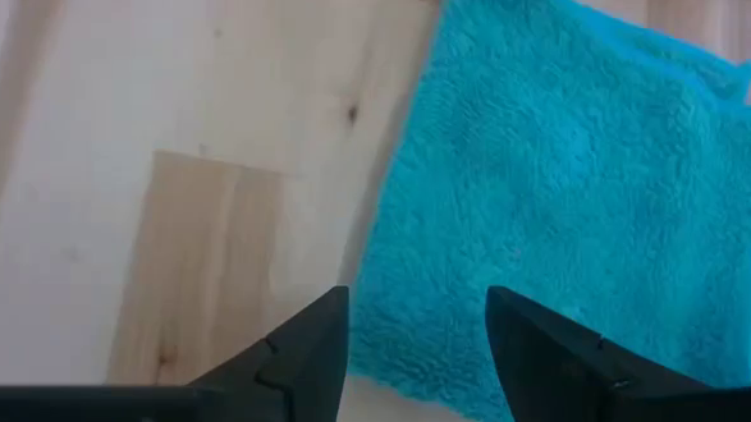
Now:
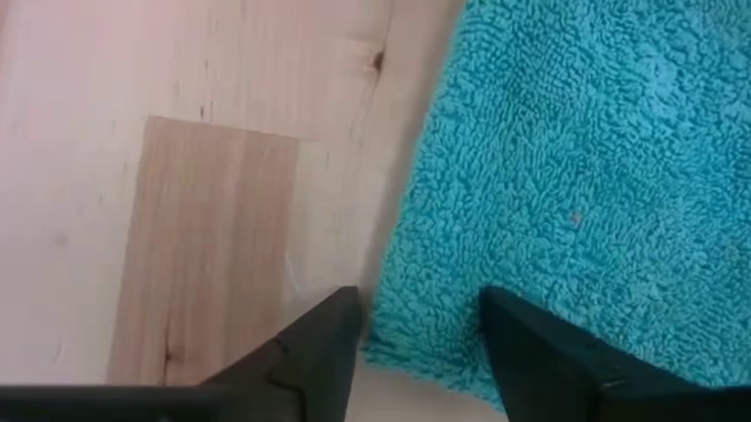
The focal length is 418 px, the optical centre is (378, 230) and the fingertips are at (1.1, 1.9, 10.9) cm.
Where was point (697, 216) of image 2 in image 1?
[607, 251]
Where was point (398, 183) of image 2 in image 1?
[366, 218]
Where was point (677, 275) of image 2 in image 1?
[594, 299]
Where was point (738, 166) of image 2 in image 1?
[637, 212]
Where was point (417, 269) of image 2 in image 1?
[378, 287]
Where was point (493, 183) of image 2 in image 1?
[444, 219]
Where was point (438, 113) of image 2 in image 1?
[398, 161]
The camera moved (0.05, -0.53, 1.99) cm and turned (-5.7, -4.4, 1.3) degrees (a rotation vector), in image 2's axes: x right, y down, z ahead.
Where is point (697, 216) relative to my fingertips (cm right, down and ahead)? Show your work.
In image 1: (607, 251)
Lens distortion: small
With the camera's turn undone = (607, 251) rotated by (5.7, 4.4, -1.3) degrees = (651, 204)
Disparity in x = 651 - 697 = -46 px
Pixels from centre = 651 - 378 = 273 px
Depth = (focal length * move right - pixels from centre * move ahead) / disparity = (418 * 0.05 - 273 * 1.99) / (-46) = (20.9 - 543.27) / (-46) = -522.37 / (-46) = 11.4 cm
Right of the camera ≈ 8.9 cm
Down from the camera ≈ -0.4 cm
Offset = (right, down, depth) - fingertips = (8.9, -0.4, 11.4) - (1.1, 1.9, 10.9) = (7.8, -2.3, 0.5) cm
Between the fingers? no
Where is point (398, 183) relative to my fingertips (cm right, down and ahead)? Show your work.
In image 1: (366, 218)
Lens distortion: small
With the camera's turn undone = (366, 218) rotated by (5.7, 4.4, -1.3) degrees = (397, 176)
Disparity in y = 176 - 183 = -7 px, too small to triangulate
Estimated depth ≈ 10.2 cm
Right of the camera = (x - centre x) * depth / focal length = (398 - 378) * 10.2 / 418 = 0.5 cm
Down from the camera = (y - centre y) * depth / focal length = (183 - 230) * 10.2 / 418 = -1.1 cm
Offset = (right, down, depth) - fingertips = (0.5, -1.1, 10.2) - (1.1, 1.9, 10.9) = (-0.6, -3.0, -0.7) cm
Between the fingers? no
